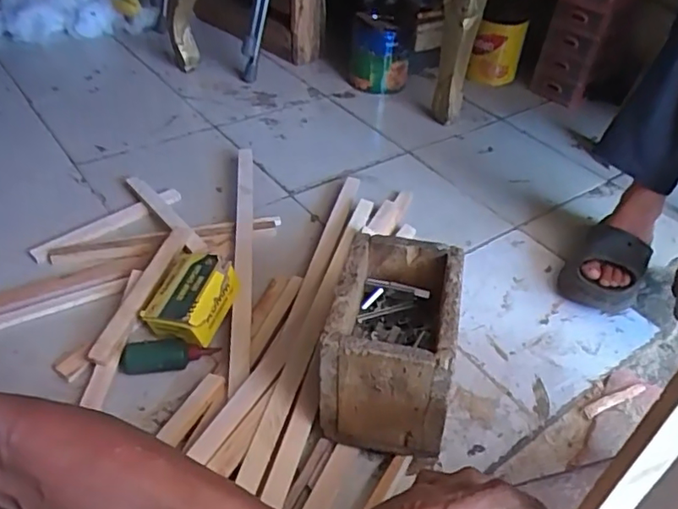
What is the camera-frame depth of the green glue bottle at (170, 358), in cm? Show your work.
Edge pixels: (120, 359), (221, 348)
Physical size across the line of sight ≈ 13.5 cm
Size in the image = √((221 - 120)² + (359 - 348)²) = 102 px
Focal length ≈ 580 px
Distance = focal length · physical size / size in the image = 580 · 13.5 / 102 = 76.8 cm
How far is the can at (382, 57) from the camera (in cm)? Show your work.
Edge pixels: (375, 14), (375, 94)
Physical size across the line of sight ≈ 19.6 cm
Size in the image = 94 - 14 = 80 px
Distance = focal length · physical size / size in the image = 580 · 19.6 / 80 = 142.1 cm
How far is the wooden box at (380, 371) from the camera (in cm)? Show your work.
Edge pixels: (407, 238), (374, 451)
Physical size across the line of sight ≈ 25.8 cm
Size in the image = √((407 - 374)² + (451 - 238)²) = 216 px
Distance = focal length · physical size / size in the image = 580 · 25.8 / 216 = 69.3 cm
